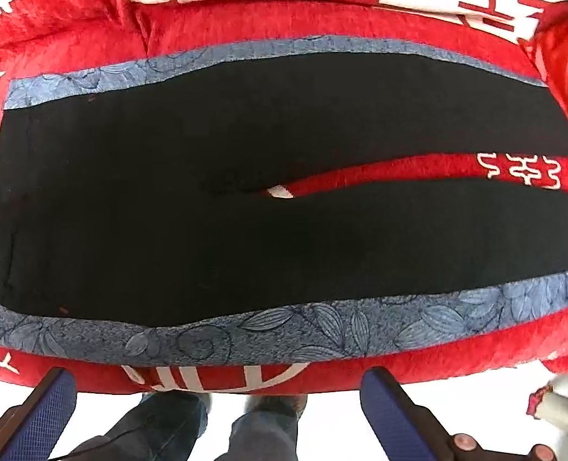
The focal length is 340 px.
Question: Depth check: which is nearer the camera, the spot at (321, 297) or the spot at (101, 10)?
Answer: spot at (321, 297)

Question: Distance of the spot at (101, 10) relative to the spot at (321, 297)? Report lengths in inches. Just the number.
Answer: 17.8

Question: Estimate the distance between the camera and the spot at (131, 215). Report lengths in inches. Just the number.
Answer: 11.6

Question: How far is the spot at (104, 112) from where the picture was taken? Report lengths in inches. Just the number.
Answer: 13.1

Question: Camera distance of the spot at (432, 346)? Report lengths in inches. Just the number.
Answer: 12.6

